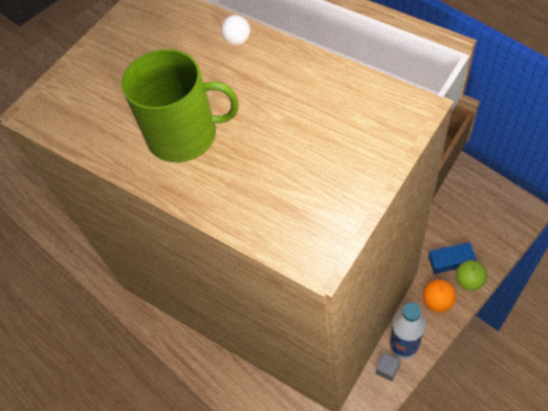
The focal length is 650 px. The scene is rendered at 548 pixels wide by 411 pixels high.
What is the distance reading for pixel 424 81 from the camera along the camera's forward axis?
39.18 inches

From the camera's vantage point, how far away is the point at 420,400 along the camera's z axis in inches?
79.66

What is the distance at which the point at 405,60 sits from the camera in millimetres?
982

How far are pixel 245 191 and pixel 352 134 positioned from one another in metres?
0.155

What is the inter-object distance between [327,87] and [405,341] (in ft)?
1.641

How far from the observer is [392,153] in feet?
2.595

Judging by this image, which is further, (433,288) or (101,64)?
(433,288)

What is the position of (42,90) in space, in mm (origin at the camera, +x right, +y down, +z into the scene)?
(-313, -156, 900)

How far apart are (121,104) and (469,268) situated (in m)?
0.721

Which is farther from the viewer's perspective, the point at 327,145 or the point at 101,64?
the point at 101,64

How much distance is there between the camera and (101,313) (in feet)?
7.527

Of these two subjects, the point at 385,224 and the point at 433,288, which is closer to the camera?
the point at 385,224

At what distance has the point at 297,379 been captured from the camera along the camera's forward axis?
1109 mm

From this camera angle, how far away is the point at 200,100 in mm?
757

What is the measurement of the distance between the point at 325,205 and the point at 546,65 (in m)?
0.678

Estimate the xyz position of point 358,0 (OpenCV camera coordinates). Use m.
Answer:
(0.125, -0.305, 0.959)

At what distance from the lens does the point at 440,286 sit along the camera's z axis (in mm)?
1205

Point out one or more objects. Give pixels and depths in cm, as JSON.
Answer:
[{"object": "block", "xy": [450, 257], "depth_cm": 126.7}, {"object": "mug", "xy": [181, 119], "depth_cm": 75.0}, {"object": "ball", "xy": [235, 30], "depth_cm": 87.8}, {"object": "bottle", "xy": [406, 331], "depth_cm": 108.9}]
